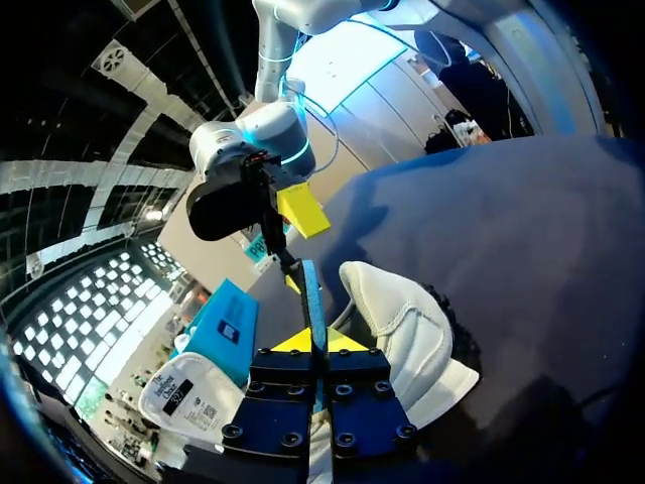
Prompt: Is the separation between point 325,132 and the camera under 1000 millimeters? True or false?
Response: false

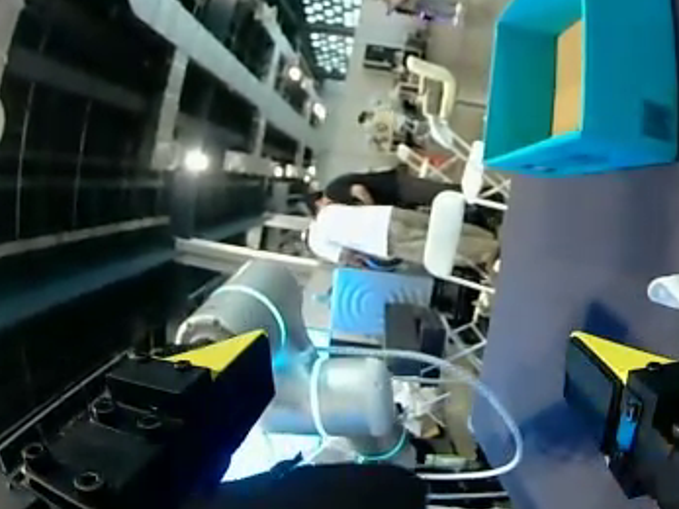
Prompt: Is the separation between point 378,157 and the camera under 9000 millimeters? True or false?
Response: true

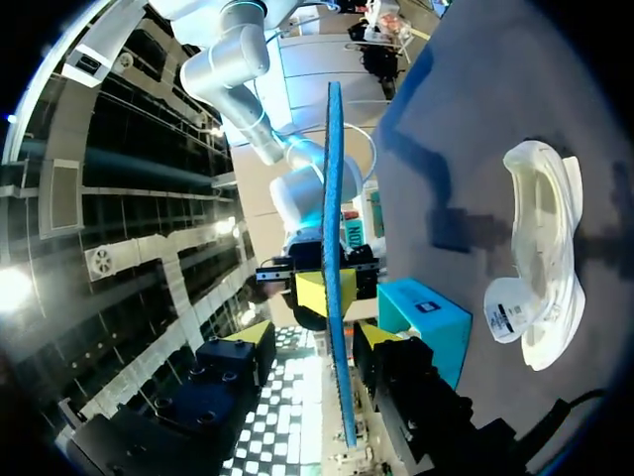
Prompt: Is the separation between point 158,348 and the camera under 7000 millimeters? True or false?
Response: true

